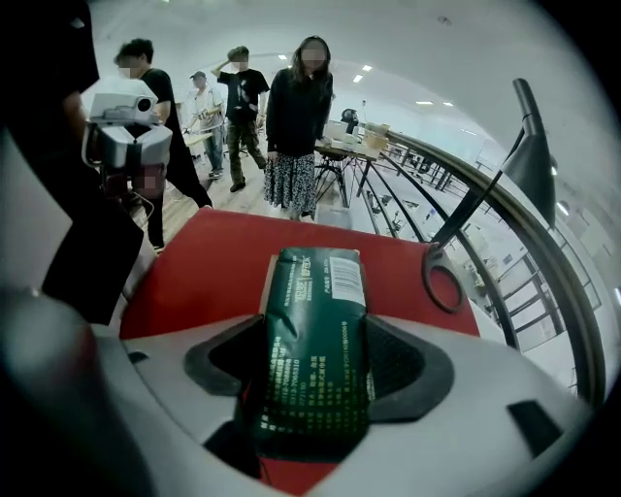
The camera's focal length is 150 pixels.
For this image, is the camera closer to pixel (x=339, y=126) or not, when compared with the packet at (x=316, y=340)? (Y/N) N
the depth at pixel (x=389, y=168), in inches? 126.5 in
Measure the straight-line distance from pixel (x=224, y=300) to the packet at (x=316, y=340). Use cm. 22.7 cm
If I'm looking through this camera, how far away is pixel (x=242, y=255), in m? 0.298 m
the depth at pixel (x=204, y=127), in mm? 1628 mm
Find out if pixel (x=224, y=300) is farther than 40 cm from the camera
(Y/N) N
